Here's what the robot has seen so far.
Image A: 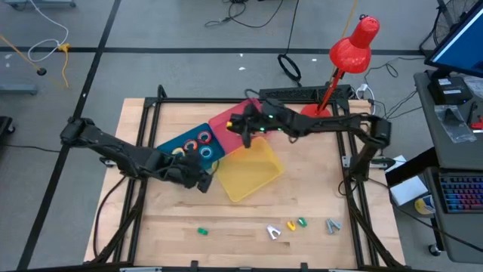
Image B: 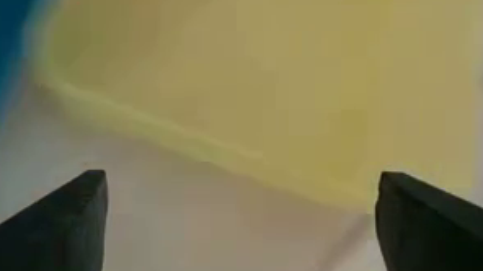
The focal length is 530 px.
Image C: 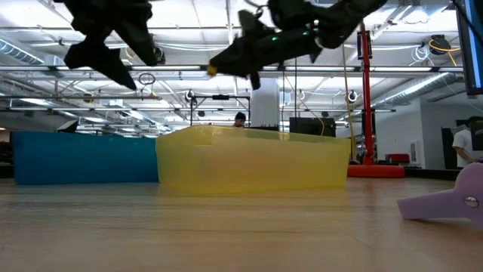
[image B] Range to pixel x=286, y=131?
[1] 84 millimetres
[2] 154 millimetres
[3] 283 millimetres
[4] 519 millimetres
[3] 283 millimetres
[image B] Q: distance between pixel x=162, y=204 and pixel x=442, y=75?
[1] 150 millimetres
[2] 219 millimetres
[1] 150 millimetres
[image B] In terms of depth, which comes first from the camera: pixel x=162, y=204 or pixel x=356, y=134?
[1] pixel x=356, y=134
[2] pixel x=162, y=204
[2] pixel x=162, y=204
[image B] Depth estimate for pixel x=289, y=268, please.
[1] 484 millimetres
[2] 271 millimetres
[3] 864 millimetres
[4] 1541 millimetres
[2] 271 millimetres
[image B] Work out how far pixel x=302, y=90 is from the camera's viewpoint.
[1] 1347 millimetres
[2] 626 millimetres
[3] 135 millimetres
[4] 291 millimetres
[4] 291 millimetres
